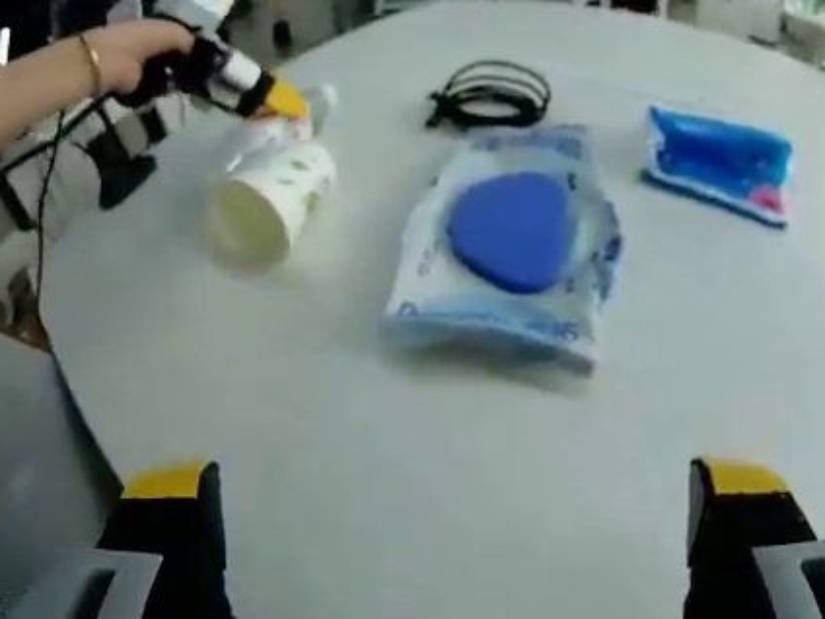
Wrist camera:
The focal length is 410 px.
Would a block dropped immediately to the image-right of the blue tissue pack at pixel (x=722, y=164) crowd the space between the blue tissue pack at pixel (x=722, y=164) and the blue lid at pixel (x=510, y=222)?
No
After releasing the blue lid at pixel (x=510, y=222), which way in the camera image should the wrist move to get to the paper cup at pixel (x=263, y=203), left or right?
Left
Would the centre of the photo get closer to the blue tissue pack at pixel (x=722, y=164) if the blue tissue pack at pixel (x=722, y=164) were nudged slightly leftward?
Yes
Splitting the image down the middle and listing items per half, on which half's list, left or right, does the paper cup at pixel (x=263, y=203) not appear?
Right
